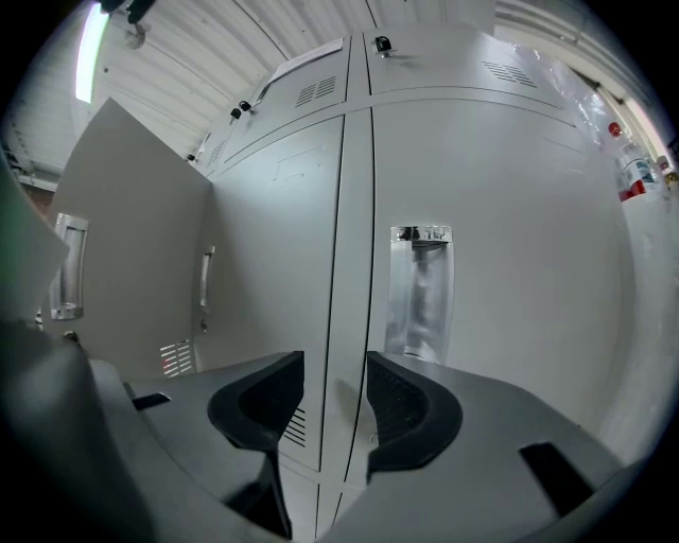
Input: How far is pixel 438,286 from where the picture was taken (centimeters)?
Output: 9.0 centimeters
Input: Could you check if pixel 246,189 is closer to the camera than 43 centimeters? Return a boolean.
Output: true
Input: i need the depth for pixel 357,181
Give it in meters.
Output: 0.122 meters
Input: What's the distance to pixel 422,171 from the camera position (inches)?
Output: 3.8 inches
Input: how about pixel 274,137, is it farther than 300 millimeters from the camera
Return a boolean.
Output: false
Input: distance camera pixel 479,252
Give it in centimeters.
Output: 8.1 centimeters
